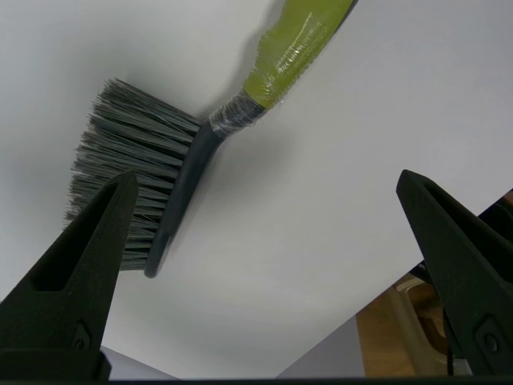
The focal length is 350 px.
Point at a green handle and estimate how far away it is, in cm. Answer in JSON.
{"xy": [292, 43], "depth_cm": 16.5}
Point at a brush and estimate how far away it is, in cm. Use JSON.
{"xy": [145, 138], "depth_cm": 19.4}
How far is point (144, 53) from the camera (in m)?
0.205
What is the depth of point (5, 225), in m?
0.301
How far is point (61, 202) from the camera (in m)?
0.278
